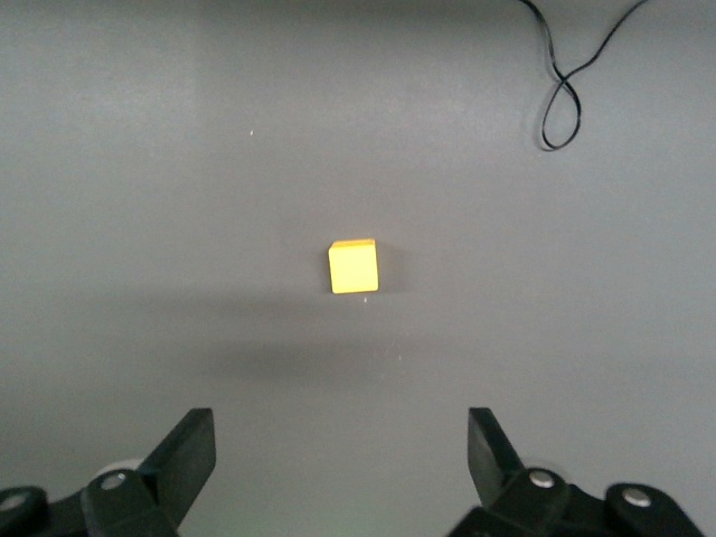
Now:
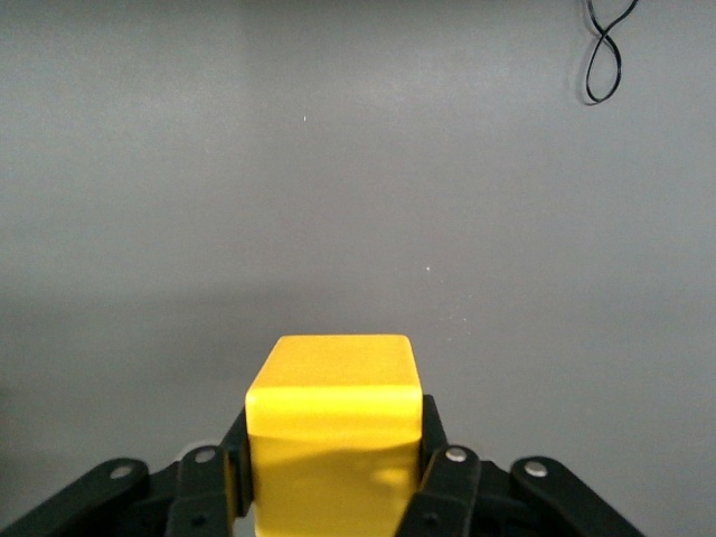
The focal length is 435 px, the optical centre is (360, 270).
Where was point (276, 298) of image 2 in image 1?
[207, 311]
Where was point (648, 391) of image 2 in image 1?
[591, 458]
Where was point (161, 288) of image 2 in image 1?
[92, 286]
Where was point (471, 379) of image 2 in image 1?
[402, 422]
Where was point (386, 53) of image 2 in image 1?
[340, 76]
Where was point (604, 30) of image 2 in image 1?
[564, 77]
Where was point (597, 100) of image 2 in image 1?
[555, 146]
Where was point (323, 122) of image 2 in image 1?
[270, 138]
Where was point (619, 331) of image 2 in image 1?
[563, 390]
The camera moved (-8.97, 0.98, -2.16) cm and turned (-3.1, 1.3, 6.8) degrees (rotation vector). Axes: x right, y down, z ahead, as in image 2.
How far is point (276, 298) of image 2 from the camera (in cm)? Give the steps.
Match in image 1: (207, 311)
Lens distortion: small
Without the rotation = (207, 311) rotated by (3.1, -1.3, -6.8) degrees = (201, 306)
Disparity in x = 201 - 276 = -75 px
Pixels from centre = 201 - 360 = -159 px
Depth = (focal length * move right - pixels from centre * move ahead) / disparity = (435 * (-8.97) - (-159) * (-2.16)) / (-75) = (-3901.95 - 343.44) / (-75) = -4245.39 / (-75) = 56.6 cm
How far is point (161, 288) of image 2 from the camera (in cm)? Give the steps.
Match in image 1: (92, 286)
Lens distortion: small
Without the rotation = (92, 286) rotated by (3.1, -1.3, -6.8) degrees = (81, 295)
Disparity in x = 81 - 161 = -80 px
Pixels from centre = 81 - 360 = -279 px
Depth = (focal length * move right - pixels from centre * move ahead) / disparity = (435 * (-8.97) - (-279) * (-2.16)) / (-80) = (-3901.95 - 602.64) / (-80) = -4504.59 / (-80) = 56.3 cm
